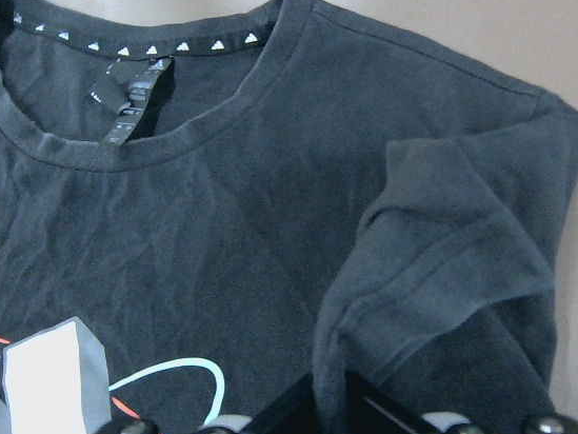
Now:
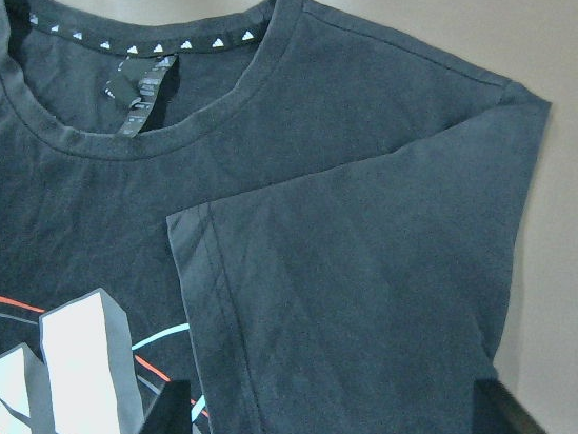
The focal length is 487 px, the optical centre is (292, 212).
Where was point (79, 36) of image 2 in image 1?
[65, 36]
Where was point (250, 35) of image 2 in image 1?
[253, 37]
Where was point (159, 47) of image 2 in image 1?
[153, 49]
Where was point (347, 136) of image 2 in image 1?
[362, 148]
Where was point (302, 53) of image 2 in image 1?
[311, 57]
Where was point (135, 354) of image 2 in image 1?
[112, 396]
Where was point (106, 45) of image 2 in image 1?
[95, 46]
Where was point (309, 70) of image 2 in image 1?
[318, 75]
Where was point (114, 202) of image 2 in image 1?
[95, 219]
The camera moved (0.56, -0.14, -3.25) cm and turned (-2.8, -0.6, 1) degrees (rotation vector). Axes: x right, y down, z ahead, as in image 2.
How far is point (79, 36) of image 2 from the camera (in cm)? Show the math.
In image 1: (65, 36)
Lens distortion: small
Without the rotation = (65, 36) rotated by (2.8, 0.6, -1) degrees = (64, 14)
Parallax in y = 14 - 36 = -22 px
Pixels from centre = 14 - 212 = -198 px
Depth = (focal length * move down - pixels from centre * move ahead) / parallax = (487 * (-0.14) - (-198) * (-3.25)) / (-22) = (-68.18 - 643.5) / (-22) = -711.68 / (-22) = 32.3 cm
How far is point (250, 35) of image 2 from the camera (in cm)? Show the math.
In image 1: (253, 37)
Lens distortion: small
Without the rotation = (253, 37) rotated by (2.8, 0.6, -1) degrees = (254, 10)
Parallax in y = 10 - 35 = -25 px
Pixels from centre = 10 - 212 = -202 px
Depth = (focal length * move down - pixels from centre * move ahead) / parallax = (487 * (-0.14) - (-202) * (-3.25)) / (-25) = (-68.18 - 656.5) / (-25) = -724.68 / (-25) = 29.0 cm
